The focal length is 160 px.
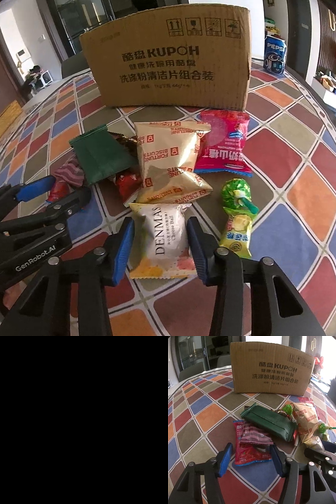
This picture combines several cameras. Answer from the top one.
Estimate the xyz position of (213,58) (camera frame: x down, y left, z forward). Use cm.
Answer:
(-12.9, -5.4, 15.0)

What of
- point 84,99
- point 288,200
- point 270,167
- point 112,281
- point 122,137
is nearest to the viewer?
point 112,281

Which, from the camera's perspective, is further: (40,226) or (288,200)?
(288,200)

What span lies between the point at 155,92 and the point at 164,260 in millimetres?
211

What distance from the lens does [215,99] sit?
19.8 cm

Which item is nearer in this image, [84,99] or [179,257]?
[179,257]

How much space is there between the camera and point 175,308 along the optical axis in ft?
0.27

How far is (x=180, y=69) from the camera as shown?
0.17 m

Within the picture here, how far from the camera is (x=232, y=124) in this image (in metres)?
0.15

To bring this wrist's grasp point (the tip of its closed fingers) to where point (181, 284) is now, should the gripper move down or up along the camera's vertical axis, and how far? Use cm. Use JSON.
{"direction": "down", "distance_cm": 4.1}

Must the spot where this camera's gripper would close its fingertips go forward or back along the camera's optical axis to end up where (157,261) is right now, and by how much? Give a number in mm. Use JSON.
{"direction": "back", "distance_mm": 33}

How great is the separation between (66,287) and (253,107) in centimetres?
28.9

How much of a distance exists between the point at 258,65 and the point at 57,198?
569 mm

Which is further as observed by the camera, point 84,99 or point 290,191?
point 84,99

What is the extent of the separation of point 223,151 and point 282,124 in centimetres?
13.6

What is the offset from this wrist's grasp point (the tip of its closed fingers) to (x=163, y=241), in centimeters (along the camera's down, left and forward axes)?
(0.3, -0.2, -3.0)

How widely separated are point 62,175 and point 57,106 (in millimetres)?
361

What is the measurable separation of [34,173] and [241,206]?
29.8cm

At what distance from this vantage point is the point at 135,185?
141 mm

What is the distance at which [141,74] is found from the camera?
19.3 cm

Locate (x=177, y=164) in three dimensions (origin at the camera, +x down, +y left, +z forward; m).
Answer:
(-0.003, -0.007, 0.113)

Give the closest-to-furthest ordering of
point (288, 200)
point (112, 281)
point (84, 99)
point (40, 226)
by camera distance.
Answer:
point (112, 281)
point (40, 226)
point (288, 200)
point (84, 99)

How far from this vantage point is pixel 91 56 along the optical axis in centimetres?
17.5

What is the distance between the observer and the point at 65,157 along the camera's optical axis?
208 mm

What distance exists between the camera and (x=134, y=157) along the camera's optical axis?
0.489 ft

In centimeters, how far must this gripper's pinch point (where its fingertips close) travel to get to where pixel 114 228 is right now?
4.5

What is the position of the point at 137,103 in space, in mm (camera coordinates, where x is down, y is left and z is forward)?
(-105, 48, 240)
